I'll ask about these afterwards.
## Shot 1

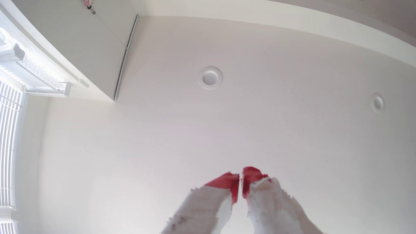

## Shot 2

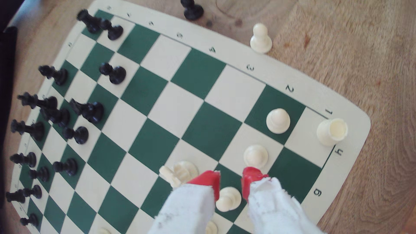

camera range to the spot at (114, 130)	0.23 meters
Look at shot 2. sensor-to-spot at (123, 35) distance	0.25 meters
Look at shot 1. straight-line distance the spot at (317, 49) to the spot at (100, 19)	1.14 meters
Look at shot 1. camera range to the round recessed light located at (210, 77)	1.33 meters
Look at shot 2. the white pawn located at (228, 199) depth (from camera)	0.19 meters
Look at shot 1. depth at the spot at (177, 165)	1.26 meters
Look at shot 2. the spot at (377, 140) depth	0.19 meters
